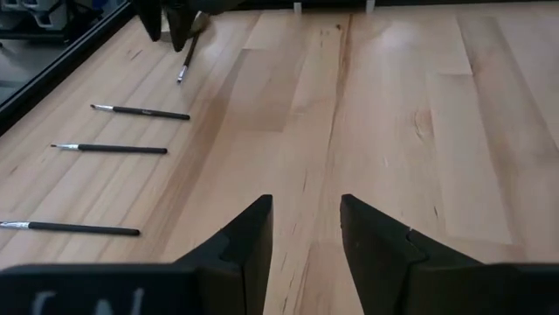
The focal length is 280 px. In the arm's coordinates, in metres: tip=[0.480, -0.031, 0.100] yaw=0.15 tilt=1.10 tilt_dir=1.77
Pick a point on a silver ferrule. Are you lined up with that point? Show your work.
Silver ferrule: pixel (22, 226)
Going straight down, the gripper lands at: (315, 295)
Gap right in the picture ≈ -0.254 m
Gap up in the picture ≈ 0.067 m
Picture right, in the arm's axes = (cos(yaw), sin(yaw)) = (cos(0.15), sin(0.15)) = (0.989, 0.149)
Picture up, in the arm's axes = (-sin(yaw), cos(yaw)) = (-0.149, 0.989)
Move = gap right × picture right + gap up × picture up = -0.254 × (0.989, 0.149) + 0.067 × (-0.149, 0.989) = (-0.261, 0.028) m
Target = tip + move = (0.480, -0.031) + (-0.261, 0.028) = (0.219, -0.003) m
Length of the move = √((-0.261)² + 0.028²) = 0.262 m
Lined up (within 0.02 m)? 0.262 ≥ 0.02, so no
